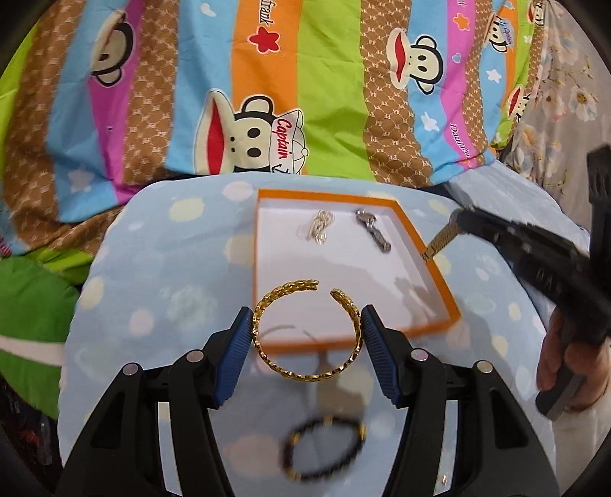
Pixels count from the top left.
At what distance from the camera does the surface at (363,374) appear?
18.4 cm.
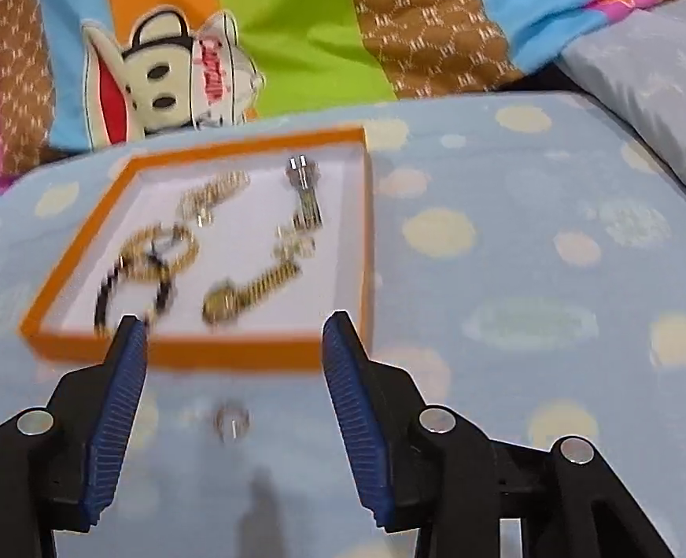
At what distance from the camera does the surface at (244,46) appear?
49.1 cm.
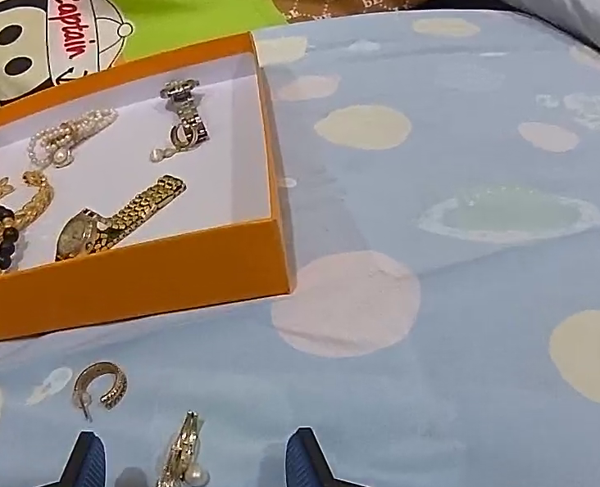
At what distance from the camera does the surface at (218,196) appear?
22.4 cm.
